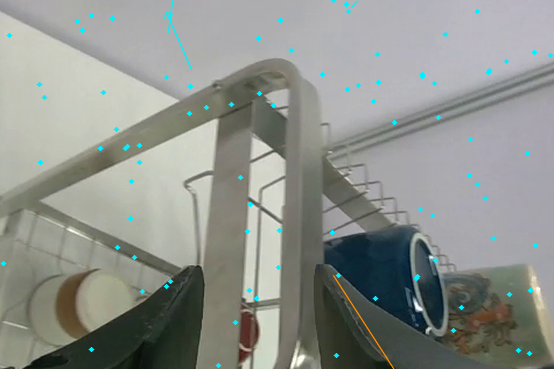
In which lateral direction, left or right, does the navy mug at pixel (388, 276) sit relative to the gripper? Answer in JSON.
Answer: {"estimate": "right"}
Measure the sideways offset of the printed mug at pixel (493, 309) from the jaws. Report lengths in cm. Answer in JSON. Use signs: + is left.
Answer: {"left_cm": -16.6}
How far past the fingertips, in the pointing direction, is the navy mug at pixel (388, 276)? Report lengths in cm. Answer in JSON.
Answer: {"estimate_cm": 7.3}
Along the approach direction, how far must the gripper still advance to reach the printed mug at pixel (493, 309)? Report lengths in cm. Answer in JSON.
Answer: {"estimate_cm": 7.5}
